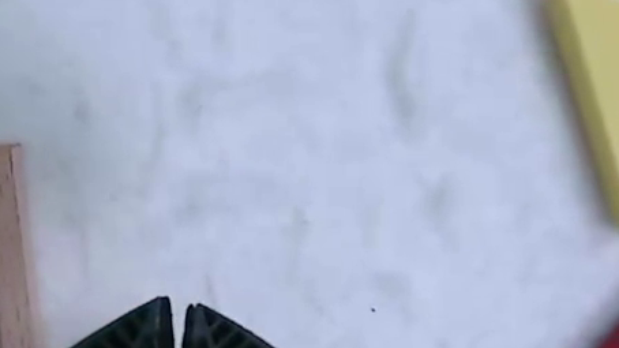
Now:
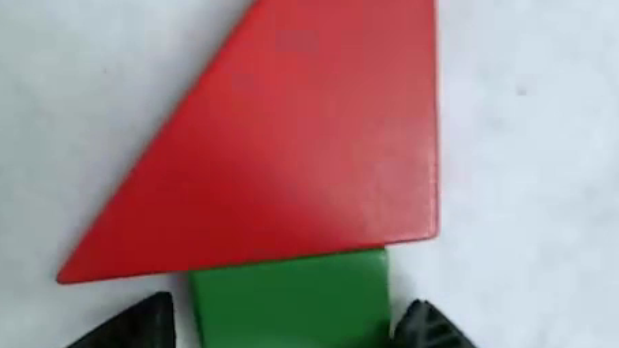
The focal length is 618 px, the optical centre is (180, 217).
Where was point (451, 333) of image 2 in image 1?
on the gripper
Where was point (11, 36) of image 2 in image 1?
[488, 345]
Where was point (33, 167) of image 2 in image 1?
out of view
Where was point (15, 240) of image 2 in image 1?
out of view
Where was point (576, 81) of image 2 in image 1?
out of view
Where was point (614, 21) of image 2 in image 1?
out of view
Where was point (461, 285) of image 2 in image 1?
out of view
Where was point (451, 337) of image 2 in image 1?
on the gripper
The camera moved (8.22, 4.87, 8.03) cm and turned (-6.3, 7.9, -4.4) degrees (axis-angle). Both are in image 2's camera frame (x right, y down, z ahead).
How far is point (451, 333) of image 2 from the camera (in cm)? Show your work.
Match in image 1: it moves with the camera, so can't triangulate
Depth ≈ 10.2 cm
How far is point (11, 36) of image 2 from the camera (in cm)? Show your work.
Match in image 1: (488, 345)
Lens distortion: small
Without the rotation = (488, 345) rotated by (6.3, -7.9, 4.4) degrees = (376, 289)
Parallax in x = 376 − 11 = 365 px
Pixels from centre = 376 − 180 = 196 px
Depth = (focal length × move right − pixels from centre × move ahead) ÷ parallax = (618 × 8.22 − 196 × 8.03) ÷ 365 = (5079.96 − 1573.88) ÷ 365 = 3506.08 ÷ 365 = 9.6 cm
